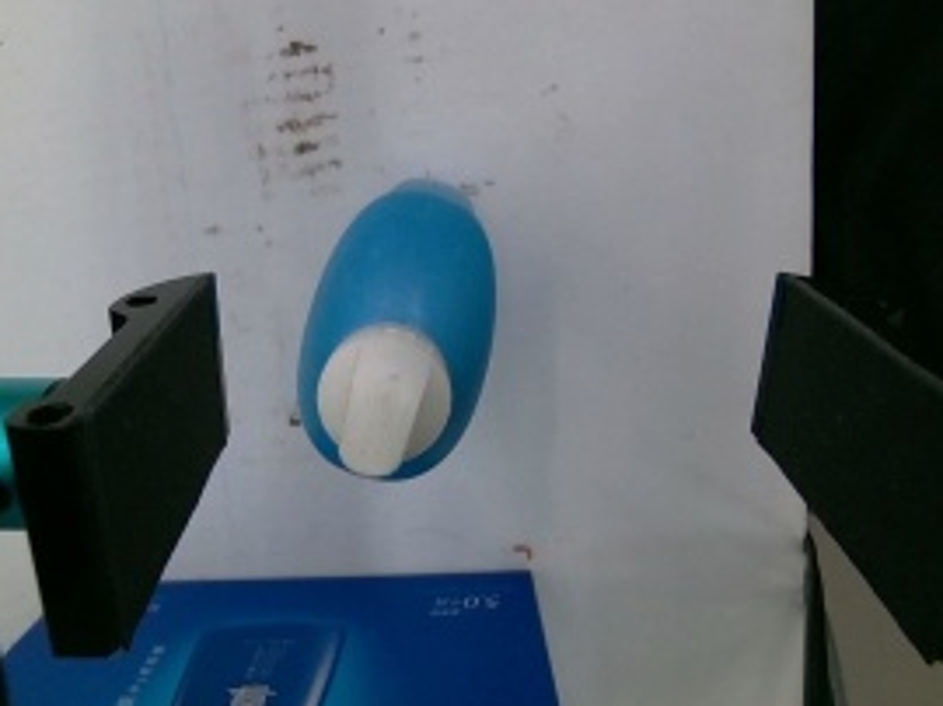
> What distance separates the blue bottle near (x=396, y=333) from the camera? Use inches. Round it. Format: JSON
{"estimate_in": 7}
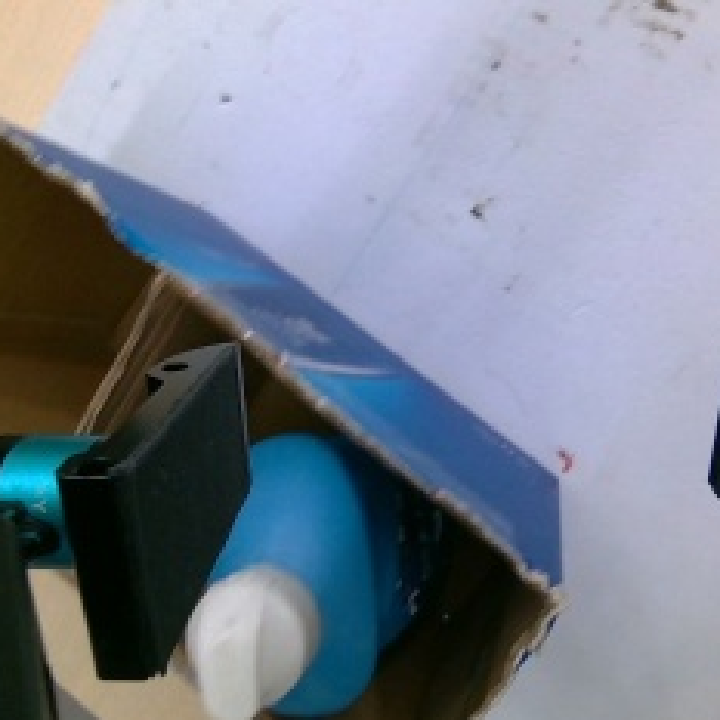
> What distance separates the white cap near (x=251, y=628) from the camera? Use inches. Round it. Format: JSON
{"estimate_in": 6}
